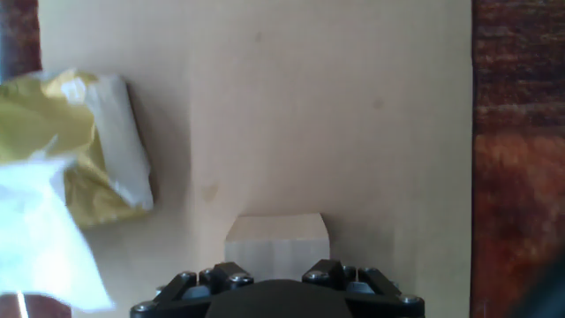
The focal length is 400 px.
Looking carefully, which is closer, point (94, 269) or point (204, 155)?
point (94, 269)

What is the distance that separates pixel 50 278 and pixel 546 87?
0.37m

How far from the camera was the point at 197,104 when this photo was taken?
27.4 centimetres

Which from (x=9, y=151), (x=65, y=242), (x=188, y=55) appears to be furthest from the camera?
(x=188, y=55)

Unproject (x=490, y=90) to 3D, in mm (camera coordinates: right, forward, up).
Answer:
(145, 284, 46)

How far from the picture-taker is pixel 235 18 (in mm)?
269

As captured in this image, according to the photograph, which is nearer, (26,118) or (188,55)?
(26,118)

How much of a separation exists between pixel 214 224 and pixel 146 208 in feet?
0.16

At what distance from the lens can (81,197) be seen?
24.5cm

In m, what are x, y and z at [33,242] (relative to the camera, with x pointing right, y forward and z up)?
(-0.162, 0.258, -0.056)

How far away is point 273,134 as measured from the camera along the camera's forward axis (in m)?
0.28

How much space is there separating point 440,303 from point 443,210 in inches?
2.72

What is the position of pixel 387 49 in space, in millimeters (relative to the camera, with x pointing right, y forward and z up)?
(70, 275, 73)

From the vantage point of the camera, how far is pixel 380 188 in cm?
28.4

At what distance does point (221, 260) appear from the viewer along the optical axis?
11.19 inches

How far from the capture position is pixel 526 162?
290 mm

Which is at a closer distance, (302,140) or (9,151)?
(9,151)

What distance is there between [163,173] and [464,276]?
229mm

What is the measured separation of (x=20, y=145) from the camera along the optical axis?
0.707 ft

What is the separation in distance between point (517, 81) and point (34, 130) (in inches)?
12.33

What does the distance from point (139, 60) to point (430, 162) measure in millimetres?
213

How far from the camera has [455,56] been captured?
0.911 feet

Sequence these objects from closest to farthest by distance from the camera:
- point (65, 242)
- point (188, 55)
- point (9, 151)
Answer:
point (9, 151) < point (65, 242) < point (188, 55)
